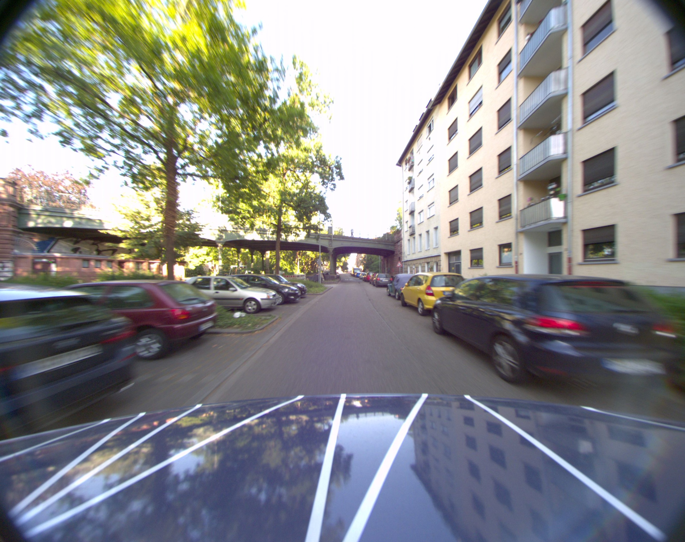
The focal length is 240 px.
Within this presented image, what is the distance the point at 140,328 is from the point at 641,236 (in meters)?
13.6

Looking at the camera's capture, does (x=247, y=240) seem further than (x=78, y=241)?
Yes

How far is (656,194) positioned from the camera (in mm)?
7328

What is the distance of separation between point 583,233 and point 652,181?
2477 mm

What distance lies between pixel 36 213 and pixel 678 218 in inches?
1340

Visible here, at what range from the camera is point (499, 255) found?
14.6 metres

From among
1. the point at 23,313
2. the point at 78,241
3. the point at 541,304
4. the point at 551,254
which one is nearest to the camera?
the point at 23,313

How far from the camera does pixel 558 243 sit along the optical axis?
12452 millimetres

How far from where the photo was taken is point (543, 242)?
12.5 meters

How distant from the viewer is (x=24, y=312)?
2.22 m

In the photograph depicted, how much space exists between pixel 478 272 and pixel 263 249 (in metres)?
30.4

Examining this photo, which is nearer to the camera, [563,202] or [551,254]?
[563,202]

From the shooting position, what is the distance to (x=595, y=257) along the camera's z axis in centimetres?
995

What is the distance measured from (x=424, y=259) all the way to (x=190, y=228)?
2194cm

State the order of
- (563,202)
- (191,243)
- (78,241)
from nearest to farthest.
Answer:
(563,202) → (191,243) → (78,241)

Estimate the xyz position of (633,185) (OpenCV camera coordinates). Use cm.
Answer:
(950, -289, 789)

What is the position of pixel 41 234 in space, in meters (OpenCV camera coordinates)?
(-23.22, -2.98, 18.49)

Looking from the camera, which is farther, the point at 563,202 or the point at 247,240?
the point at 247,240

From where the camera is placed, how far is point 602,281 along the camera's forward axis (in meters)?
8.83

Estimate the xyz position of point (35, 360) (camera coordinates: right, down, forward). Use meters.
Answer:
(-2.48, 0.70, 1.93)

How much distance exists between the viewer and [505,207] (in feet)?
45.9

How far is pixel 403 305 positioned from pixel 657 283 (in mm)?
7711

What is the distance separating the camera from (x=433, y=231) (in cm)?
2438
